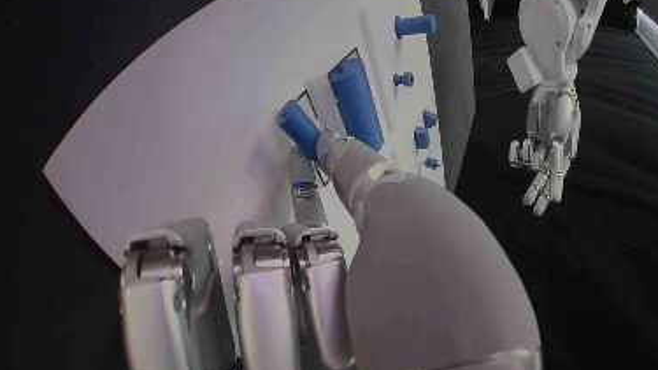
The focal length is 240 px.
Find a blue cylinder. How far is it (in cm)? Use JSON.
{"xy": [351, 85], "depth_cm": 15.6}
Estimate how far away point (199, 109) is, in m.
0.10
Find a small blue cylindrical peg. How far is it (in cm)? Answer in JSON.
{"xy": [423, 23], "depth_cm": 21.4}
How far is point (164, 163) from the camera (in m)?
0.09
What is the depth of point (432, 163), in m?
0.34
